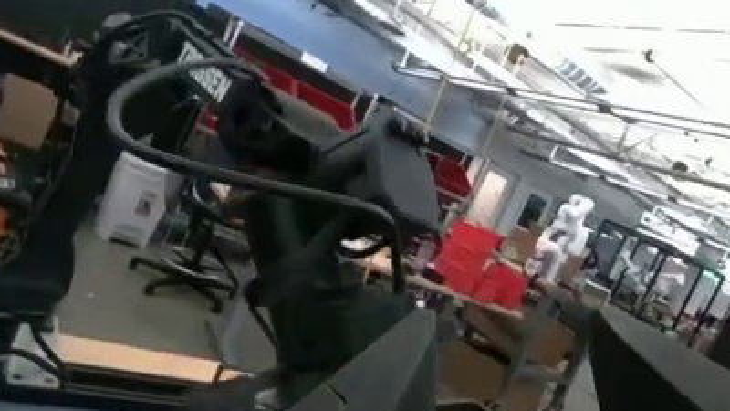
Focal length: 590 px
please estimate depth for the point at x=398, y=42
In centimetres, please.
Roughly 513.9 cm from the viewpoint.
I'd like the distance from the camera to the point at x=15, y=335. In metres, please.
0.684 m, roughly.
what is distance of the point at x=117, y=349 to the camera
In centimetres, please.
About 83.1 cm from the camera.
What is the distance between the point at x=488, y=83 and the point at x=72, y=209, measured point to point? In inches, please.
About 189.3 in apart.
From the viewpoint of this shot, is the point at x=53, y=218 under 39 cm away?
no
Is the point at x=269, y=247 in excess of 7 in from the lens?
yes
